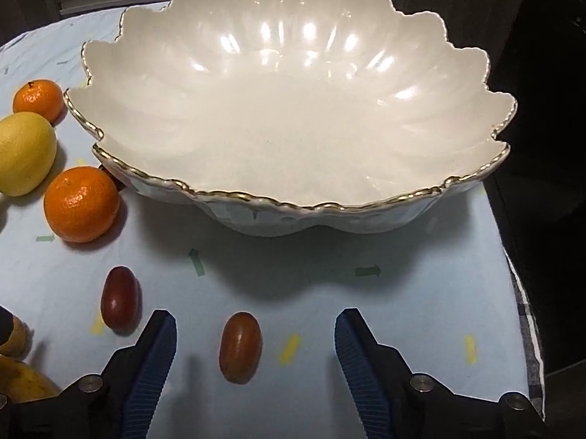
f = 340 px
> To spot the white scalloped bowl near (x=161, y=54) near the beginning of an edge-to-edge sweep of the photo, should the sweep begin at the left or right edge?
Left
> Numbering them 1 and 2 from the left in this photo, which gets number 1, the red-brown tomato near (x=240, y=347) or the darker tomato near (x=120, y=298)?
The darker tomato
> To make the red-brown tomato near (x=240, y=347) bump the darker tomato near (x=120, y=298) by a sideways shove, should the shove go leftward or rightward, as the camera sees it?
Leftward
